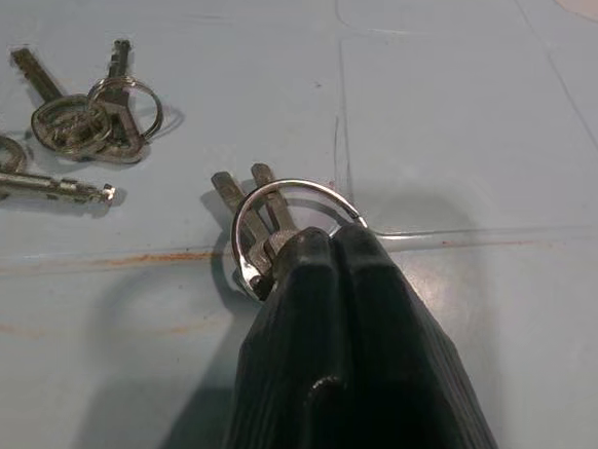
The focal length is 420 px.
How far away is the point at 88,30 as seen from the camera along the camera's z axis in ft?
0.524

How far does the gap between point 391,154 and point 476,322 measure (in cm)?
6.5

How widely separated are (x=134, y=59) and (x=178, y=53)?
1.6 centimetres

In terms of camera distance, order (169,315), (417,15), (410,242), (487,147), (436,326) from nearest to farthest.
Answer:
(436,326), (169,315), (410,242), (487,147), (417,15)

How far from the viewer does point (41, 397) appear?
91 millimetres

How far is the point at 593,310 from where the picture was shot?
12.6cm

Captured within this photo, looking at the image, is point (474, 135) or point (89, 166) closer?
point (89, 166)

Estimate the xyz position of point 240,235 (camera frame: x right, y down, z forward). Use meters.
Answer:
(-0.017, 0.003, 0.121)

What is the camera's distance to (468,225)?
0.451 ft

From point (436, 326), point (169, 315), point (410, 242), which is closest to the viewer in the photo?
point (436, 326)

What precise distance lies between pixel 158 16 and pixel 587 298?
189mm

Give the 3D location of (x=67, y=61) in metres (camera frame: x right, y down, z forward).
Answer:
(-0.083, -0.059, 0.149)

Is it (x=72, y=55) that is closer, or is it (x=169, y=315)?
(x=169, y=315)

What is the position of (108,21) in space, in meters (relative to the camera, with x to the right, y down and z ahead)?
(-0.076, -0.081, 0.165)

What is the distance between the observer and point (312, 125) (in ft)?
0.496

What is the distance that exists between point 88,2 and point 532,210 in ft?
0.626

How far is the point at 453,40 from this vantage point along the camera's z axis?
204mm

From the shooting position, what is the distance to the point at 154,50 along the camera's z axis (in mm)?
159

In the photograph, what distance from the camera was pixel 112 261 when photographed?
0.365ft

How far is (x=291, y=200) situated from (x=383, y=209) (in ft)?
0.099

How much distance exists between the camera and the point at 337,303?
7.0cm

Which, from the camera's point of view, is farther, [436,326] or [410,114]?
[410,114]
